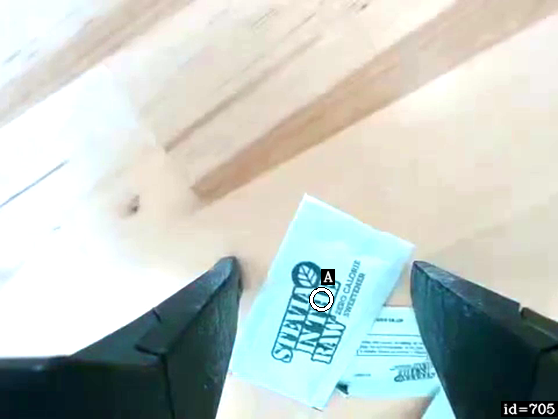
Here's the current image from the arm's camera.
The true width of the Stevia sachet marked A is 35 millimetres.
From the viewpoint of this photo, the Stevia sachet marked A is 112 millimetres away.
